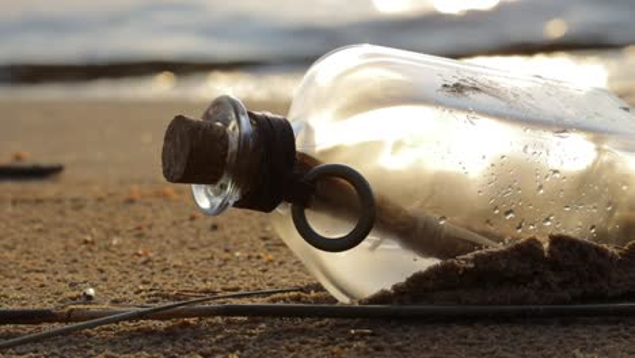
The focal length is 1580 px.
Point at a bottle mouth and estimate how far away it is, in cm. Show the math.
Pixel: (236, 145)
Endpoints: (216, 214), (235, 98)
Span in the image = sqrt((235 - 216)^2 + (214 - 98)^2) = 118 px
Actual span ≈ 3.3 cm
Depth = focal length * actual span / span in the image = 1580 * 3.3 / 118 = 44.2 cm
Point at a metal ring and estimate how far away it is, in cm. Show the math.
Pixel: (364, 213)
Endpoints: (326, 250), (352, 168)
Span in the image = sqrt((352 - 326)^2 + (250 - 168)^2) = 86 px
Actual span ≈ 2.4 cm
Depth = focal length * actual span / span in the image = 1580 * 2.4 / 86 = 44.1 cm
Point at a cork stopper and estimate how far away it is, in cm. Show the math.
Pixel: (194, 151)
Endpoints: (185, 183), (202, 121)
Span in the image = sqrt((202 - 185)^2 + (183 - 121)^2) = 64 px
Actual span ≈ 1.8 cm
Depth = focal length * actual span / span in the image = 1580 * 1.8 / 64 = 44.4 cm
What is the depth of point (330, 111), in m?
0.470
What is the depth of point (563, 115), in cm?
50.2
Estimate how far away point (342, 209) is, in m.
0.454
